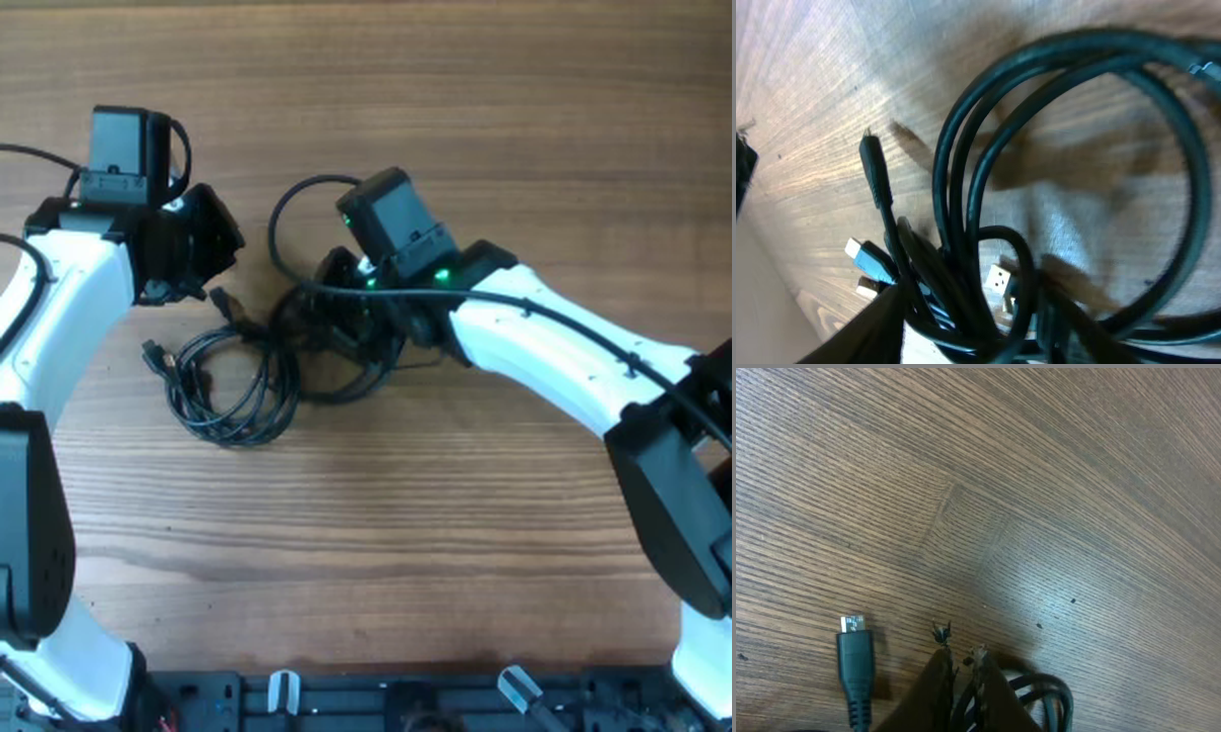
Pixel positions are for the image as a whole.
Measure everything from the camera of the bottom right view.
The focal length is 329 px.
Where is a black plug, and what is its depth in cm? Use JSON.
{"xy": [853, 656], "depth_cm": 15.2}
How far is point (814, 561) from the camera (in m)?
0.143
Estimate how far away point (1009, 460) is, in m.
0.175
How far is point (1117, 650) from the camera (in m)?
0.243
